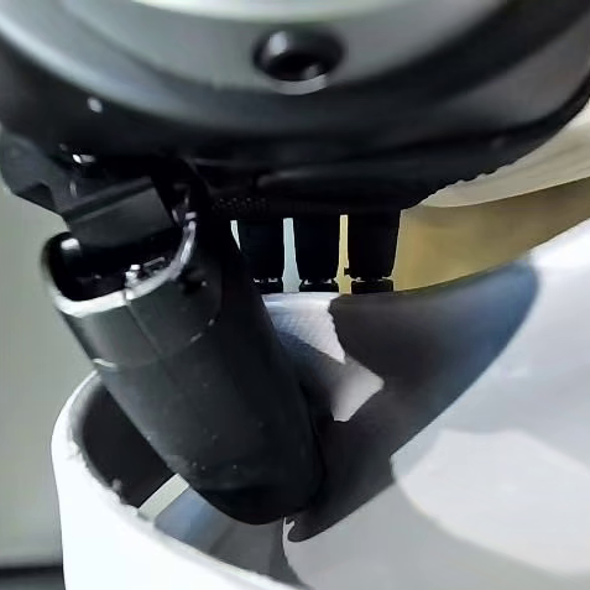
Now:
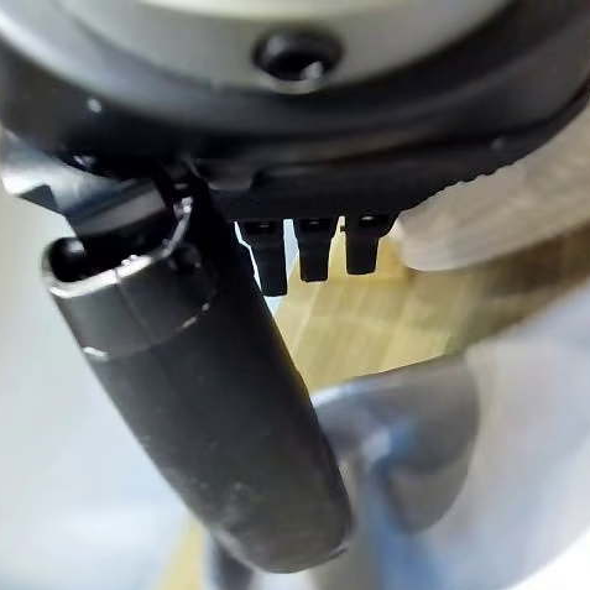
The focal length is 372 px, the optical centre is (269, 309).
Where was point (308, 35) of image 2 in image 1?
on the gripper
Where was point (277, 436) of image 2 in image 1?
on the gripper
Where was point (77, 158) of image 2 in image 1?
on the gripper
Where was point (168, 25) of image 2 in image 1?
on the gripper
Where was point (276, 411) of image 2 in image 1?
on the gripper
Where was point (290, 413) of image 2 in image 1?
on the gripper
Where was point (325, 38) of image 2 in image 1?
on the gripper
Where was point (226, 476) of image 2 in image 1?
on the gripper
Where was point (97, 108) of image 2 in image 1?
on the gripper
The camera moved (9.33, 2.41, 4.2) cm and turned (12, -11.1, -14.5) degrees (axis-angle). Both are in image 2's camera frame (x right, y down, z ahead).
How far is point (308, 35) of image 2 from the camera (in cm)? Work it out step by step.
Same point in image 1: it moves with the camera, so can't triangulate
Depth ≈ 4.0 cm
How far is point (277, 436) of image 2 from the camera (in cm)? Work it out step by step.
Same point in image 1: it moves with the camera, so can't triangulate
Depth ≈ 7.2 cm
